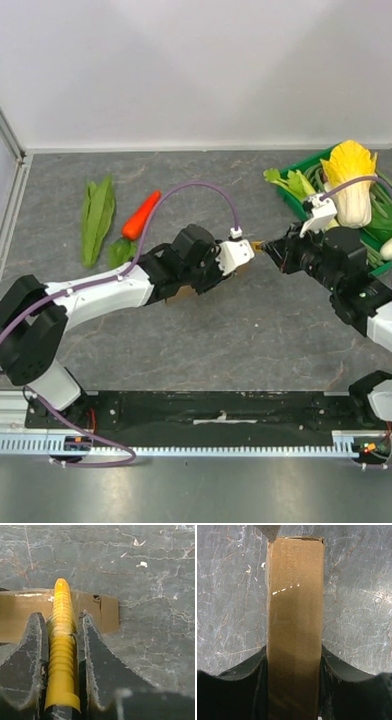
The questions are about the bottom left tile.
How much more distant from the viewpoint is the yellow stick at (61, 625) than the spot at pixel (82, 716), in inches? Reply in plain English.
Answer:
About 1.8 in.
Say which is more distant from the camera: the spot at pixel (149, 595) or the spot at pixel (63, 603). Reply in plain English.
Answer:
It's the spot at pixel (149, 595).
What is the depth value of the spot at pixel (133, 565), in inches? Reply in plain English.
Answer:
It's about 13.7 in away.
